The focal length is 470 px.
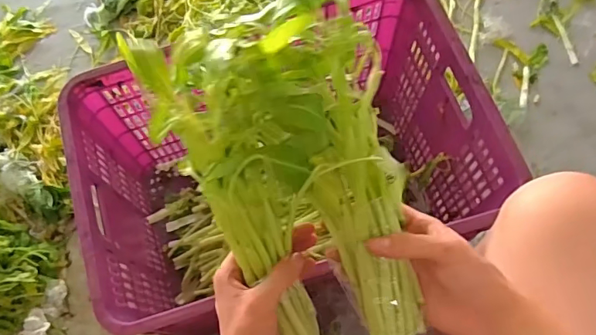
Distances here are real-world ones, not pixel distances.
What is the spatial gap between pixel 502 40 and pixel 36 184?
112.9 centimetres

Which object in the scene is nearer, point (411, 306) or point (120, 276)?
point (411, 306)

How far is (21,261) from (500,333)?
97.7cm

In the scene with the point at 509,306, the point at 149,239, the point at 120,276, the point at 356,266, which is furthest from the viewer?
the point at 149,239

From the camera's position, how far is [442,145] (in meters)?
0.86

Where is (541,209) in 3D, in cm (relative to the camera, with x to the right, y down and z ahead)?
(22.6, 4.0, 46.5)

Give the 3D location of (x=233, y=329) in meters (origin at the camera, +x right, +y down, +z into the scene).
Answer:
(-0.057, 0.143, 0.405)

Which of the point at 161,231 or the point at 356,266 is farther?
the point at 161,231

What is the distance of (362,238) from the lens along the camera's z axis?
0.42m

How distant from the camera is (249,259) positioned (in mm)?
418

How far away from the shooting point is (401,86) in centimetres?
95.0

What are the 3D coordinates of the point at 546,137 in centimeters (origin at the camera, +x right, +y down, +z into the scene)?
(54.0, -6.4, 110.4)

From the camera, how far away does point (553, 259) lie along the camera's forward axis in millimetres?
432

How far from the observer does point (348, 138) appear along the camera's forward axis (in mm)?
423

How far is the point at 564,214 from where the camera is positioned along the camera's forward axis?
44.8cm

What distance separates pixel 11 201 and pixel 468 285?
1.04m

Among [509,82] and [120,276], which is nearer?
[120,276]

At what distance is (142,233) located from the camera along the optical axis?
0.92 meters

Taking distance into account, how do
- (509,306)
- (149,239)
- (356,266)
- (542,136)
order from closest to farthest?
(509,306)
(356,266)
(149,239)
(542,136)

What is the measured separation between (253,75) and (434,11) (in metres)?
0.45

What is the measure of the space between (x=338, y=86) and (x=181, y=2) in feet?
3.10

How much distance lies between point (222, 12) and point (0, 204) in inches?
26.56

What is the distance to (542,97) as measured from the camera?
113.6 cm
